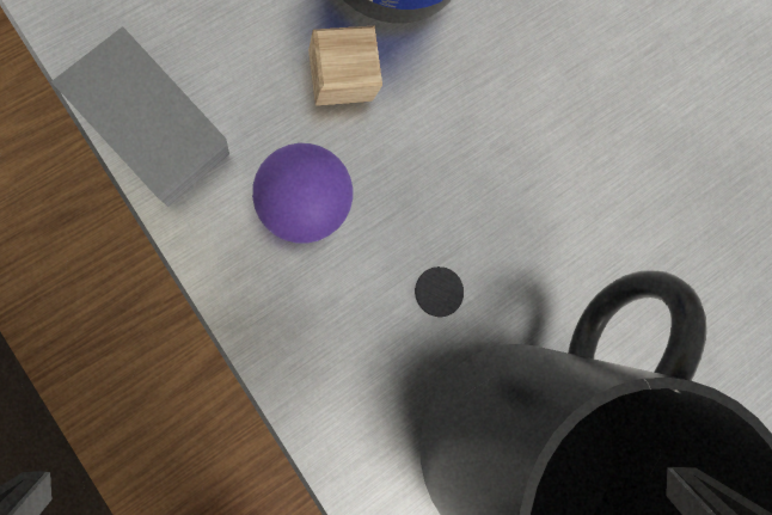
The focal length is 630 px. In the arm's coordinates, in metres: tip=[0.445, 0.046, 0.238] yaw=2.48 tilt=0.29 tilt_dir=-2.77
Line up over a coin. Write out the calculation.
Coin: at (439, 292)
Where the gripper would land: (295, 359)
Offset right in the picture ≈ 0.062 m
Offset up in the picture ≈ 0.027 m
Picture right, in the arm's axes = (cos(yaw), sin(yaw)) = (cos(2.48), sin(2.48)) = (-0.789, 0.614)
Picture up, in the arm's axes = (-sin(yaw), cos(yaw)) = (-0.614, -0.789)
Move = offset right * picture right + offset up * picture up = 0.062 * (-0.789, 0.614) + 0.027 * (-0.614, -0.789) = (-0.065, 0.017) m
Target = tip + move = (0.445, 0.046) + (-0.065, 0.017) = (0.380, 0.063) m
Length of the move = sqrt((-0.065)^2 + 0.017^2) = 0.067 m
Lined up before moving (within 0.02 m)? 0.067 >= 0.02, so no
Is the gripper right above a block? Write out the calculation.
Block: at (144, 116)
Where the gripper would land: (295, 359)
Offset right in the picture ≈ -0.058 m
Offset up in the picture ≈ 0.093 m
Picture right, in the arm's axes = (cos(yaw), sin(yaw)) = (cos(2.48), sin(2.48)) = (-0.789, 0.614)
Picture up, in the arm's axes = (-sin(yaw), cos(yaw)) = (-0.614, -0.789)
Move = offset right * picture right + offset up * picture up = -0.058 * (-0.789, 0.614) + 0.093 * (-0.614, -0.789) = (-0.011, -0.109) m
Target = tip + move = (0.445, 0.046) + (-0.011, -0.109) = (0.434, -0.063) m
Length of the move = sqrt((-0.011)^2 + (-0.109)^2) = 0.110 m
Lined up (within 0.02 m)? 0.110 >= 0.02, so no
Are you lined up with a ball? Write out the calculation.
Ball: at (302, 192)
Where the gripper would land: (295, 359)
Offset right in the picture ≈ 0.000 m
Offset up in the picture ≈ 0.063 m
Picture right, in the arm's axes = (cos(yaw), sin(yaw)) = (cos(2.48), sin(2.48)) = (-0.789, 0.614)
Picture up, in the arm's axes = (-sin(yaw), cos(yaw)) = (-0.614, -0.789)
Move = offset right * picture right + offset up * picture up = 0.000 * (-0.789, 0.614) + 0.063 * (-0.614, -0.789) = (-0.039, -0.050) m
Target = tip + move = (0.445, 0.046) + (-0.039, -0.050) = (0.406, -0.004) m
Length of the move = sqrt((-0.039)^2 + (-0.050)^2) = 0.063 m
Lined up (within 0.02 m)? 0.063 >= 0.02, so no
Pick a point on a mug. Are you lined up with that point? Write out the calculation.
Mug: at (612, 448)
Where the gripper would land: (295, 359)
Offset right in the picture ≈ 0.135 m
Offset up in the picture ≈ -0.040 m
Picture right, in the arm's axes = (cos(yaw), sin(yaw)) = (cos(2.48), sin(2.48)) = (-0.789, 0.614)
Picture up, in the arm's axes = (-sin(yaw), cos(yaw)) = (-0.614, -0.789)
Move = offset right * picture right + offset up * picture up = 0.135 * (-0.789, 0.614) + (-0.040) * (-0.614, -0.789) = (-0.082, 0.114) m
Target = tip + move = (0.445, 0.046) + (-0.082, 0.114) = (0.363, 0.160) m
Length of the move = sqrt((-0.082)^2 + 0.114^2) = 0.140 m
Lined up (within 0.02 m)? 0.140 >= 0.02, so no
